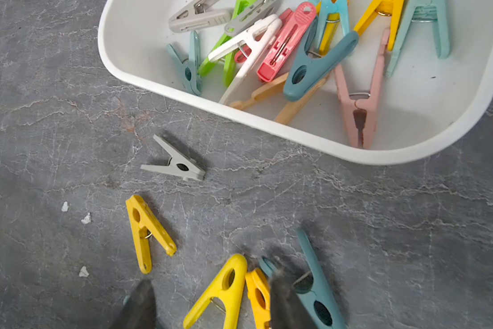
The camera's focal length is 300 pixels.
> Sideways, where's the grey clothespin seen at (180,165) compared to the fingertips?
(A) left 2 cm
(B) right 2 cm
A
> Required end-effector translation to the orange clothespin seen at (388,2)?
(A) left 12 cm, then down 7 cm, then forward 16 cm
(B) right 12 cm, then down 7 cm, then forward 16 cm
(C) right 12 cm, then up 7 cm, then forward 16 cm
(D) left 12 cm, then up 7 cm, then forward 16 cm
C
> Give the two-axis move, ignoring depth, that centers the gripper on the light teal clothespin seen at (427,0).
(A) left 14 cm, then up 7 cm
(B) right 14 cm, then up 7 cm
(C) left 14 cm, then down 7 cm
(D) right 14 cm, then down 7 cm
B
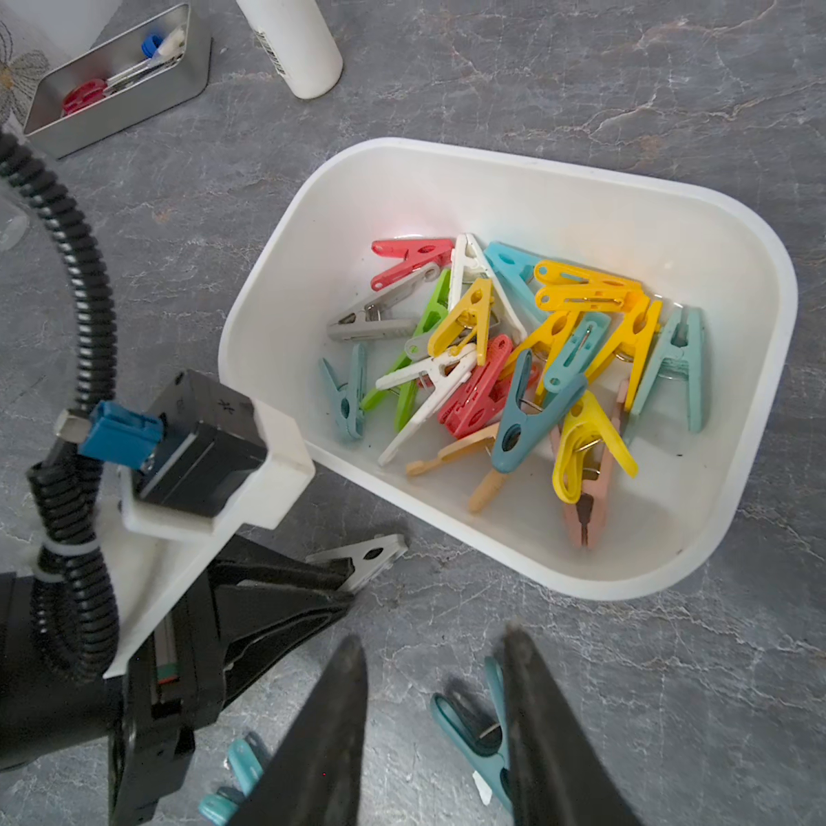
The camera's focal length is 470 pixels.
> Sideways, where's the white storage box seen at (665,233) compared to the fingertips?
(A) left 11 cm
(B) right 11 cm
B
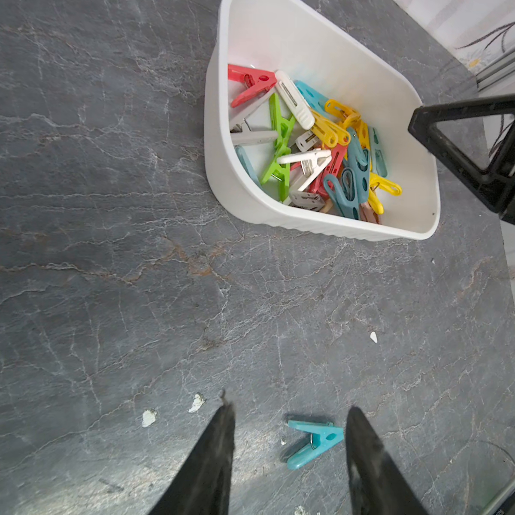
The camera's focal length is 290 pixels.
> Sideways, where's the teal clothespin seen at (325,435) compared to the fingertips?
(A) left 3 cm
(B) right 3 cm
B
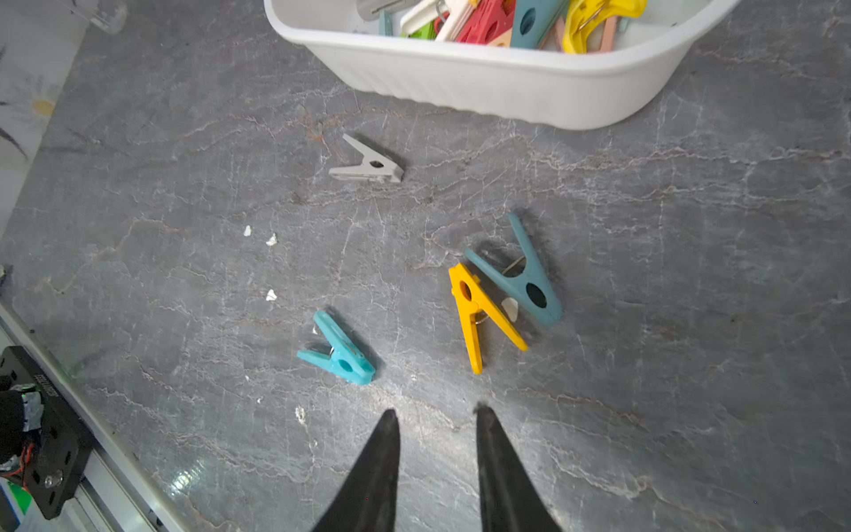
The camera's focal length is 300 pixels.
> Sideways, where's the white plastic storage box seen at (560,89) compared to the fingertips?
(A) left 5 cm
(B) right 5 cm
B
